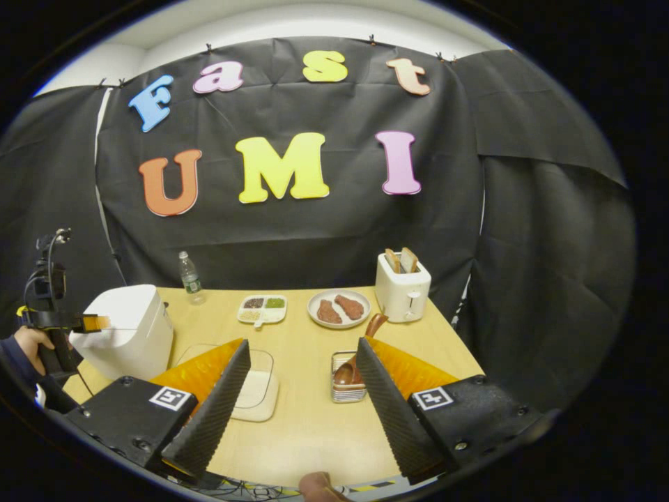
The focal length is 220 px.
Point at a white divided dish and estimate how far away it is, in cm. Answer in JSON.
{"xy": [263, 310], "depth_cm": 70.8}
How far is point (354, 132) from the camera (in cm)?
77.1
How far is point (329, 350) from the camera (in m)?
0.530
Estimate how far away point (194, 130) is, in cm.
74.4
